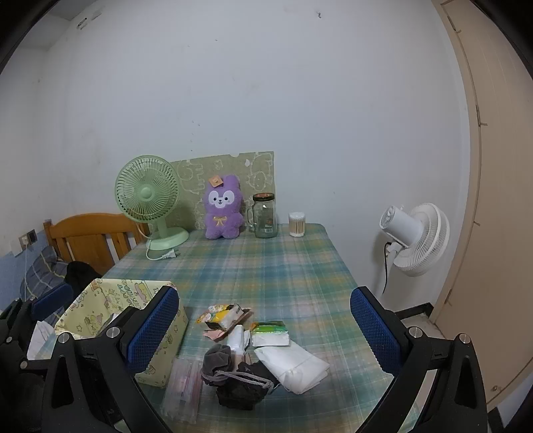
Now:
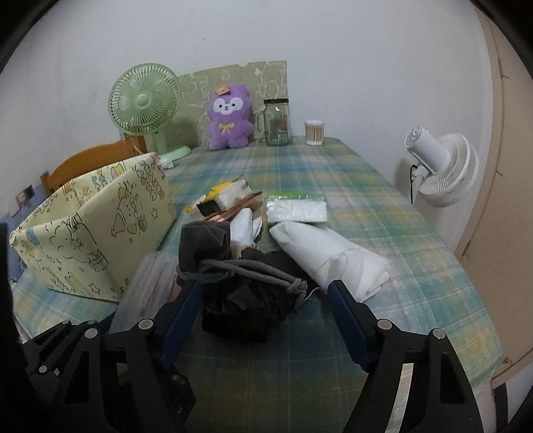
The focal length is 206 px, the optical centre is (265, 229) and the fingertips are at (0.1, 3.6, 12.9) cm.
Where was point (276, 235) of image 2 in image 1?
[257, 354]
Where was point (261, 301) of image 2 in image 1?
[249, 392]
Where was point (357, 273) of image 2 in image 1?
[298, 382]
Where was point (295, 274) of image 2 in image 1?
[268, 377]
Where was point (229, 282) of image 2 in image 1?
[231, 381]
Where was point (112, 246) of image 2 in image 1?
[156, 360]
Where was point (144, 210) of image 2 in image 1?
[170, 330]
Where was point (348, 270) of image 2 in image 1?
[292, 381]
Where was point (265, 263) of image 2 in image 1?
[251, 373]
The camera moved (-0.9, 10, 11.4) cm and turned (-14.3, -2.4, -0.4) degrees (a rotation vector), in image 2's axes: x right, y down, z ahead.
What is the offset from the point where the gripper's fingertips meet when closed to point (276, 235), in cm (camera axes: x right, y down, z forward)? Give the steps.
Same point in image 1: (257, 354)
Lens distortion: too large to triangulate
Estimated depth ≈ 16.2 cm
Right of the camera = (x − centre x) × depth / focal length = (276 − 265) × 16.2 / 206 = 0.9 cm
Down from the camera = (y − centre y) × depth / focal length = (235 − 229) × 16.2 / 206 = 0.5 cm
Offset = (right, down, depth) − fingertips = (0.9, 0.5, 16.2) − (0.1, 3.6, 12.9) = (0.8, -3.1, 3.3) cm
Is that point where the fingertips would close? no
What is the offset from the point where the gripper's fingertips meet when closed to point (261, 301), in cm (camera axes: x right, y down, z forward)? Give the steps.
Same point in image 1: (249, 392)
Lens distortion: too large to triangulate
Estimated depth ≈ 11.8 cm
Right of the camera ≈ -0.2 cm
Down from the camera ≈ 4.3 cm
Offset = (right, down, depth) − fingertips = (-0.2, 4.3, 11.8) − (0.1, 3.6, 12.9) = (-0.3, 0.7, -1.1) cm
Is that point where the fingertips would close? yes
